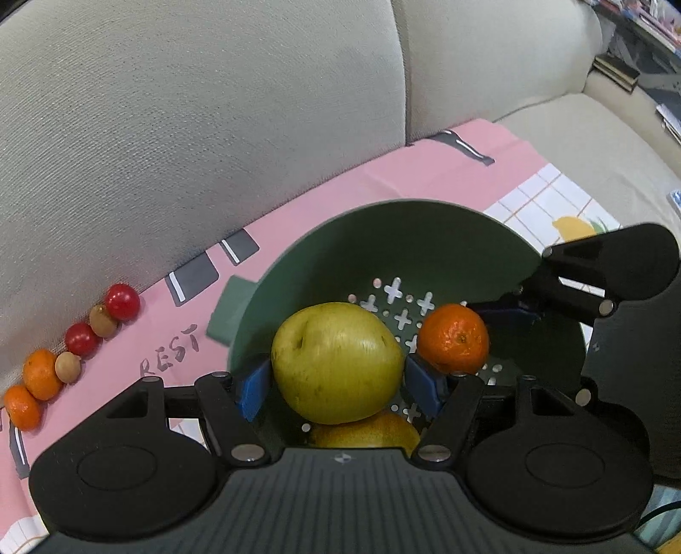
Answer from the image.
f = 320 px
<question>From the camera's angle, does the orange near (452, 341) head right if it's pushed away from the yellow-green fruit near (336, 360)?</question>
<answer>Yes</answer>
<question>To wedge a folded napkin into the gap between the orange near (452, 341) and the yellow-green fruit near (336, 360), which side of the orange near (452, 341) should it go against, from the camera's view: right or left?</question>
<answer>Left</answer>
